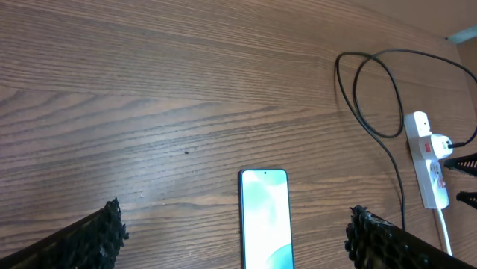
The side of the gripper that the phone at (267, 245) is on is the right.
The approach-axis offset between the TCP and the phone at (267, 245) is 147 millimetres.
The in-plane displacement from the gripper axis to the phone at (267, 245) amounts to 37 millimetres right and 192 millimetres down.
